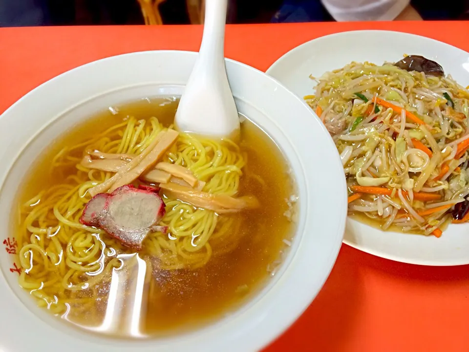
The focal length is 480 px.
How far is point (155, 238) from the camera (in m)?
0.292
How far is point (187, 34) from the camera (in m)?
0.439
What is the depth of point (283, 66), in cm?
39.6
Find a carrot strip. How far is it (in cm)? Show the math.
Pixel: (389, 192)
Opposite edges: (350, 187), (440, 198)
Apparent size = sqrt((440 - 350)^2 + (198 - 187)^2) = 91 px
Actual size ≈ 6.3 cm
Depth = focal length * actual size / apparent size = 480 * 6.3 / 91 = 33.2 cm
